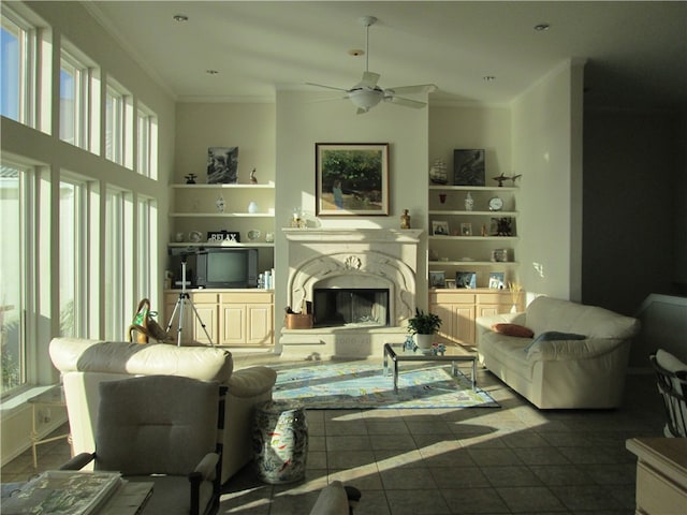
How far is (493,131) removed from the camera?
880 centimetres

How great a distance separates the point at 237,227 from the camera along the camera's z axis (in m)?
8.73

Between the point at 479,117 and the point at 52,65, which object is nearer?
the point at 52,65

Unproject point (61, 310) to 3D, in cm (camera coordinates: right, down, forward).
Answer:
(-267, 50, 525)

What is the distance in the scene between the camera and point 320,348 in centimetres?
769

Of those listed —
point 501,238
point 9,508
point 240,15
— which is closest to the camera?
point 9,508

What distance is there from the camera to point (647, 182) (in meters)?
8.85

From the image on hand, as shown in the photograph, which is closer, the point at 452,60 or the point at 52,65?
the point at 52,65

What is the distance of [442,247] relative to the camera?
890cm

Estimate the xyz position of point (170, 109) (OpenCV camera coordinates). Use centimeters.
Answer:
(-261, -222, 835)

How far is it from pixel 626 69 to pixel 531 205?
6.85 feet

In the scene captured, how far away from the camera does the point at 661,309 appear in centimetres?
661

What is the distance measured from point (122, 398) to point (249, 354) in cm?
548

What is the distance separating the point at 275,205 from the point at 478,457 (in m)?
4.92

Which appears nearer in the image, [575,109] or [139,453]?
[139,453]

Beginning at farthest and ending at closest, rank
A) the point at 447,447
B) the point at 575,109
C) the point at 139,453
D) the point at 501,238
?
the point at 501,238, the point at 575,109, the point at 447,447, the point at 139,453

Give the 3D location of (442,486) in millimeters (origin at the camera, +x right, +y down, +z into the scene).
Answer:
(636, 1467, 3549)

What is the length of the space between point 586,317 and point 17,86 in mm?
5668

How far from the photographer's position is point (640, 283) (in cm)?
887

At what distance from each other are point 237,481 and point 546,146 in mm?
5869

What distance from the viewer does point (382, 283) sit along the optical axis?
8.12 meters

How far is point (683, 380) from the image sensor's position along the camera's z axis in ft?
8.34

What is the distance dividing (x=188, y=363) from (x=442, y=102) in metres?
6.64
